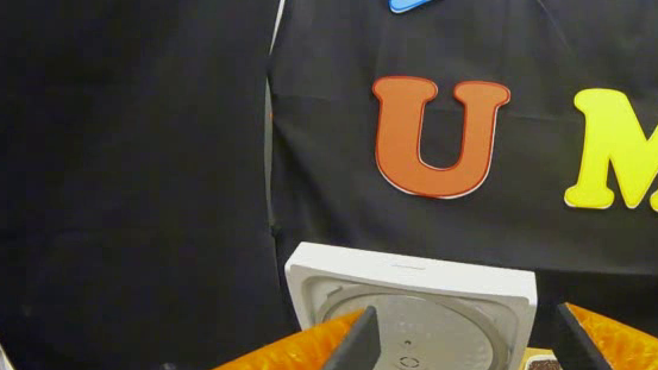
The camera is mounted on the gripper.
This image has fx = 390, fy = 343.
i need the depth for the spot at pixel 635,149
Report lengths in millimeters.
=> ~586 mm.
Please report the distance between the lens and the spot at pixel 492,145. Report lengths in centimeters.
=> ~75.3 cm.
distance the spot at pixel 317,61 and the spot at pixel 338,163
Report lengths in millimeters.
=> ~296 mm.
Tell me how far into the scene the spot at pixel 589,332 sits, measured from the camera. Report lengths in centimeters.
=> ~10.1 cm.
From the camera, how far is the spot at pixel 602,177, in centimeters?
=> ~63.5 cm.
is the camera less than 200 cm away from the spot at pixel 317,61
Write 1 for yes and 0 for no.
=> 1
